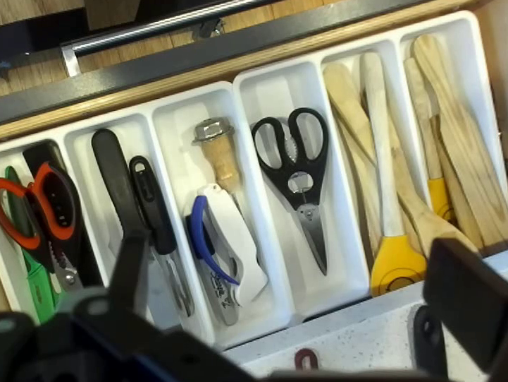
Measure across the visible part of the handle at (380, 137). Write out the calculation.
True span ~ 20.4 cm
Edges: (369, 52), (394, 236)
Apparent span = sqrt((394 - 369)**2 + (236 - 52)**2) = 186 px
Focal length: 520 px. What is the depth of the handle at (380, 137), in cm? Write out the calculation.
Depth = focal length * true span / apparent span = 520 * 20.4 / 186 = 57.0 cm
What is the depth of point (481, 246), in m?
0.585
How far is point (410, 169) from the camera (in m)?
0.586
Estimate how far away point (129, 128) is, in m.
0.550
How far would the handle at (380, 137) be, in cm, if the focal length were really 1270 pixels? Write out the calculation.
Depth = focal length * true span / apparent span = 1270 * 20.4 / 186 = 139.3 cm
